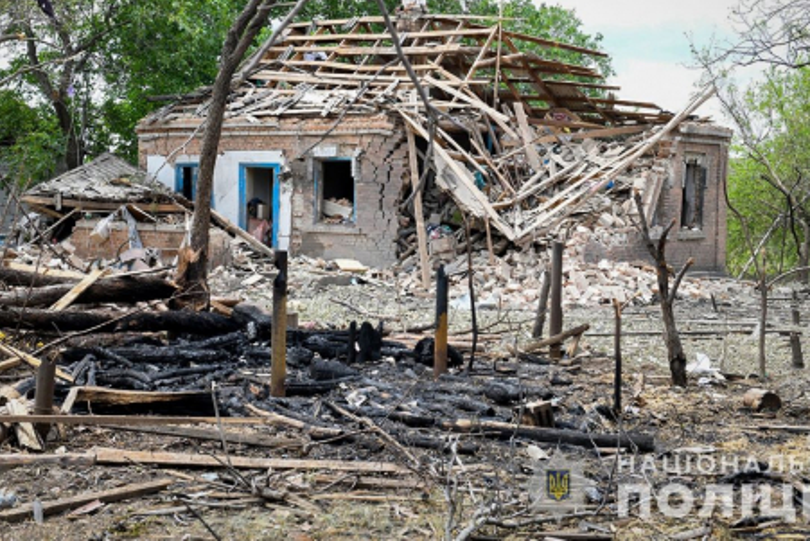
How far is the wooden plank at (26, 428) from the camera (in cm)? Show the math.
Opposite edges: (13, 399), (33, 451)
True size ~ 33.9 cm
Apparent size = sqrt((33 - 13)**2 + (451 - 399)**2) = 56 px
Focal length ~ 950 px
Depth = focal length * true size / apparent size = 950 * 33.9 / 56 = 575.1 cm
